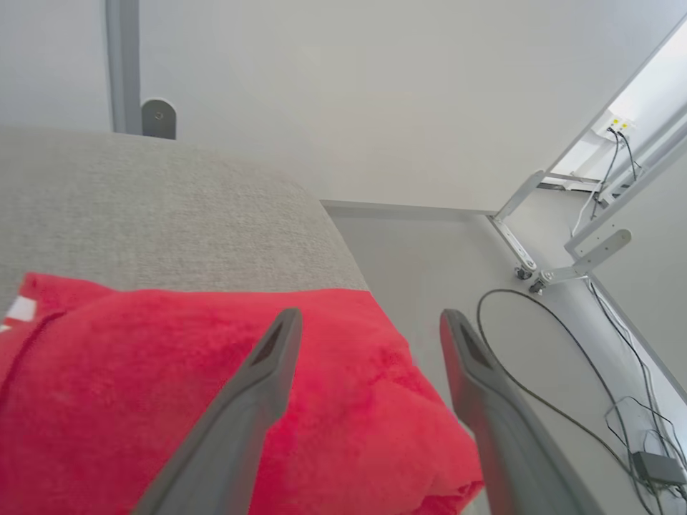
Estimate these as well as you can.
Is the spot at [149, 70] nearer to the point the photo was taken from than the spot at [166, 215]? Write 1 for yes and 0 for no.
0

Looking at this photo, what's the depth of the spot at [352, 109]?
57.3 centimetres.

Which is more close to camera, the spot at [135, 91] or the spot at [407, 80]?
The spot at [135, 91].

